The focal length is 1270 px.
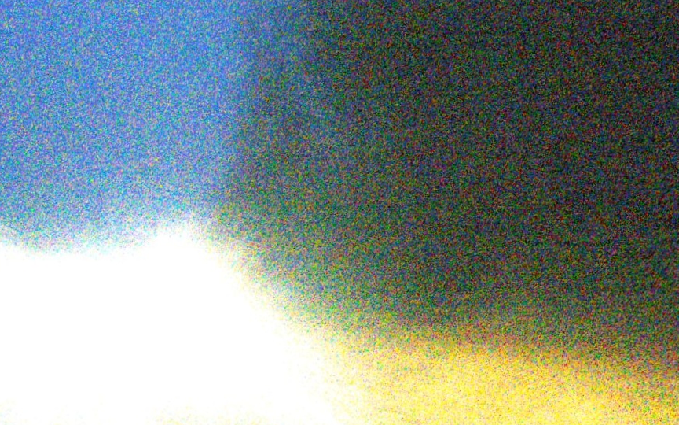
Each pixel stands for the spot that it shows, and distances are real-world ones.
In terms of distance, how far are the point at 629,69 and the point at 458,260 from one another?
39.8 feet

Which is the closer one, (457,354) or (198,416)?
(198,416)

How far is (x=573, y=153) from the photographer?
72.1 ft

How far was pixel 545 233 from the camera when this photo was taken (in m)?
23.4

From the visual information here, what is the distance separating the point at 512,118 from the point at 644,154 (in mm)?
5615

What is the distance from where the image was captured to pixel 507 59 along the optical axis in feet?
81.2

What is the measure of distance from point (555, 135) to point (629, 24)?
3.09 metres

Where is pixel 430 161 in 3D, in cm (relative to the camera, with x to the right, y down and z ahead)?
(242, -128, 3478)

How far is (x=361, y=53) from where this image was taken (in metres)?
27.9

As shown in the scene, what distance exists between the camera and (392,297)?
1518 inches

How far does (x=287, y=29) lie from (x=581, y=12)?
22.0ft

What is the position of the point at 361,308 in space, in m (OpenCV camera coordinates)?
(0.81, 3.50, 48.89)

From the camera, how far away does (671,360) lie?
1360cm

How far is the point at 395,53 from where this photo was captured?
28.3 meters

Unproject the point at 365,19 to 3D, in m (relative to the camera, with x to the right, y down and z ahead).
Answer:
(0.48, -3.63, 25.68)

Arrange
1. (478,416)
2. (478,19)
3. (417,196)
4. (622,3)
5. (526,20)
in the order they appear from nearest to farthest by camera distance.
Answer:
(478,416), (622,3), (526,20), (478,19), (417,196)

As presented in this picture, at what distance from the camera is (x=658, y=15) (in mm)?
18751

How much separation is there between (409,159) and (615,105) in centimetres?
1872

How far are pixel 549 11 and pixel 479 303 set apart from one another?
7.38m

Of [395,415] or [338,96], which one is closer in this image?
[395,415]

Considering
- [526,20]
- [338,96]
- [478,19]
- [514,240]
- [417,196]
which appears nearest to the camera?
[526,20]

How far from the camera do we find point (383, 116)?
129 feet

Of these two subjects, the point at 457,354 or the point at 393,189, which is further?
the point at 393,189
